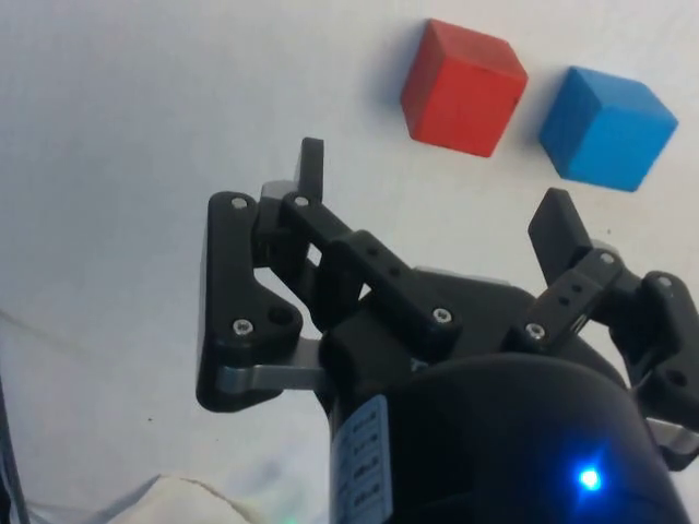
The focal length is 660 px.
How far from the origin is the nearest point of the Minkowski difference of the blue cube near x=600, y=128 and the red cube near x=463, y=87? 45 millimeters
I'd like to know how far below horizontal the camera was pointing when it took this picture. 49 degrees
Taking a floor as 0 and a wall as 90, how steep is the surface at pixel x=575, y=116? 89 degrees
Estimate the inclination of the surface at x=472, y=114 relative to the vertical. 87 degrees
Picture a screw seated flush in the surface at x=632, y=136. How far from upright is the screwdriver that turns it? 1 degree
